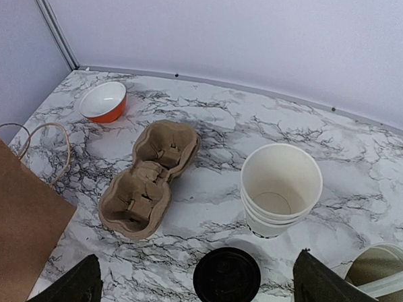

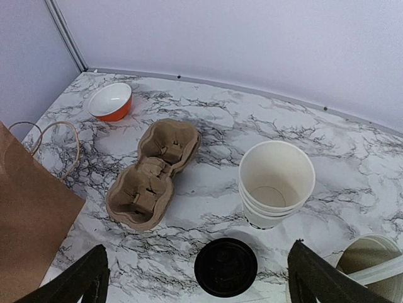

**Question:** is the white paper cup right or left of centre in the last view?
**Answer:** right

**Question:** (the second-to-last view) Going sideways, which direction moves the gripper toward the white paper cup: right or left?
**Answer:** right

